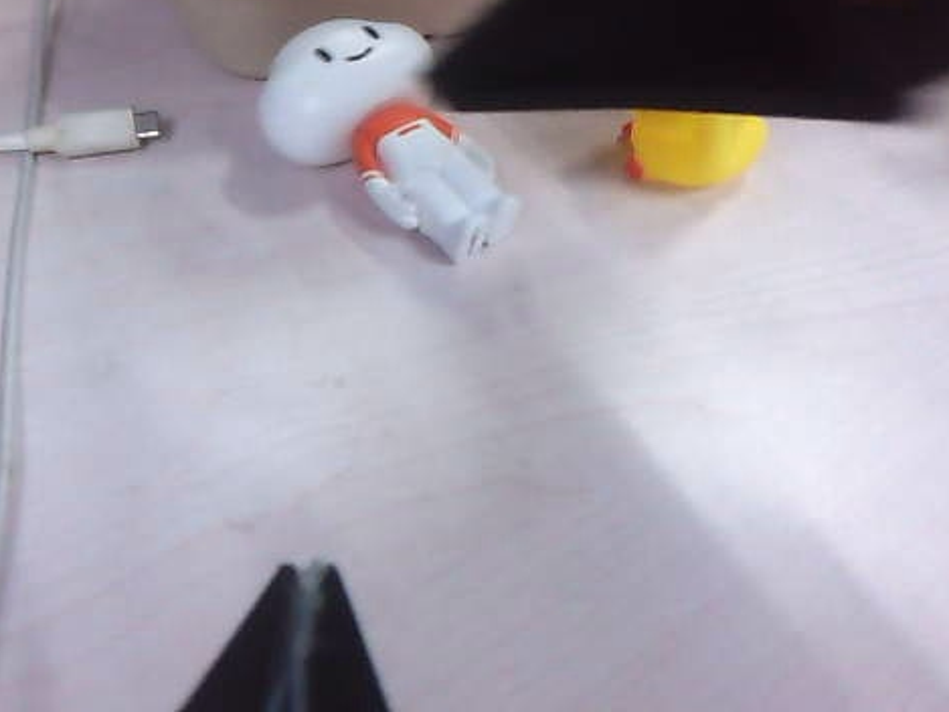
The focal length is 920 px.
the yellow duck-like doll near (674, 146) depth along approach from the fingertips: 17 cm
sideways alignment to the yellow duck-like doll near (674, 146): right by 8 cm
